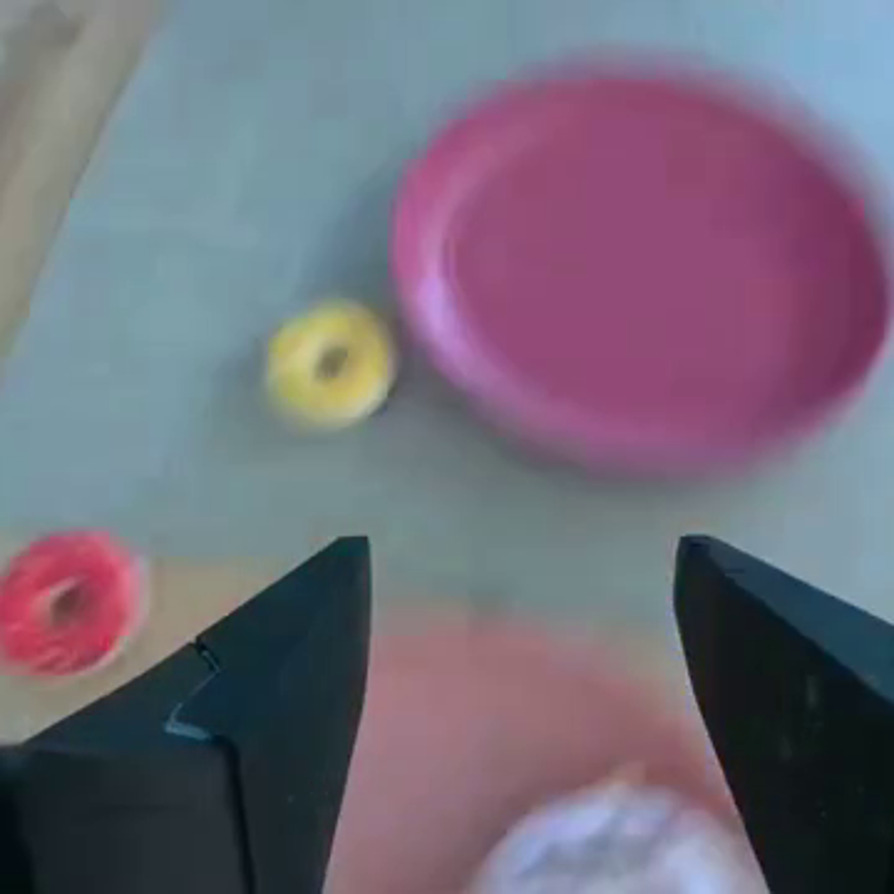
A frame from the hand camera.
Give me the side offset to the pink plate at x=646, y=276, measured from the fingertips. Measure in inches. -> 2.6 to the right
Give me the side offset to the pink donut, measured from the fingertips. Measure in inches. -> 5.5 to the left
What is the up/down distance the TCP must travel in the tool frame to align with the pink plate at x=646, y=276? Measure in inches. -> 0.2 up
Seen from my wrist camera, is the pink donut above or below my line, and how far? Measure in inches. -> 3.4 down
How far away along the pointing direction is the pink plate at x=646, y=276 from the gripper fingertips? Measure in inches. -> 9.6
Quick check: fingertips to the pink donut, along the approach axis, how far? Measure in inches. -> 5.1
